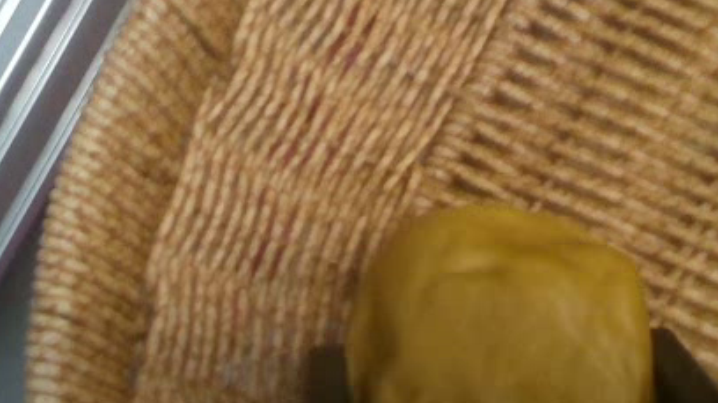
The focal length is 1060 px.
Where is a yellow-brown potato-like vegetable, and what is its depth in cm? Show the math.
Position in the image: (504, 365)
Edges: (349, 385), (654, 378)
Size in pixels = √((654 - 349)² + (385 - 378)²) = 305 px
Actual size ≈ 4.6 cm
Depth = focal length × actual size / size in pixels = 1060 × 4.6 / 305 = 16.0 cm
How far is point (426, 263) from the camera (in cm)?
16.9
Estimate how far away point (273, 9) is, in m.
0.215
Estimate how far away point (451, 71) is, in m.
0.231
